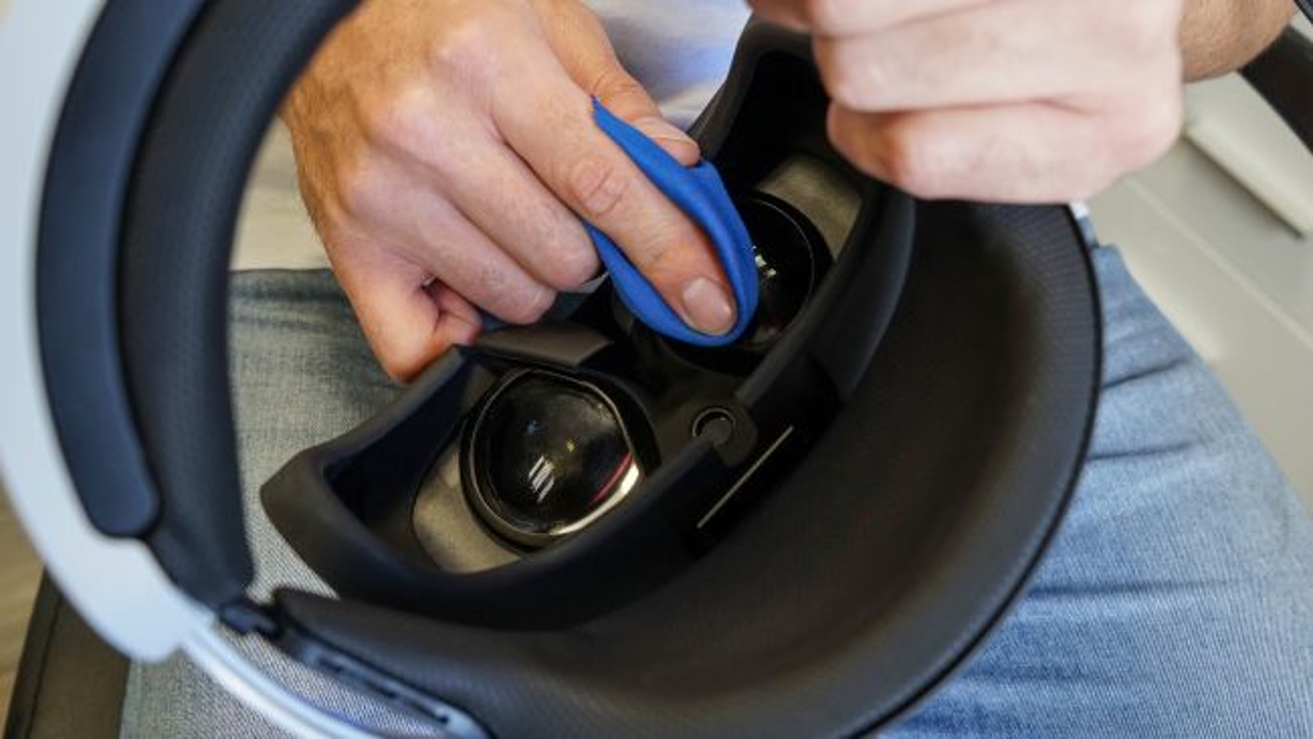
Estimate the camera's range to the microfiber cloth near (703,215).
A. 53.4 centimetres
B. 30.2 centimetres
A

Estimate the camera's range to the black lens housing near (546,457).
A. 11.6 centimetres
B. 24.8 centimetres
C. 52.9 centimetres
C

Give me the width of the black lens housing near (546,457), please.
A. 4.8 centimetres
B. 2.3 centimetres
A

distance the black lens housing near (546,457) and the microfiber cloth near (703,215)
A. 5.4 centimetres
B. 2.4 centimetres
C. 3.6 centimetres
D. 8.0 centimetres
D

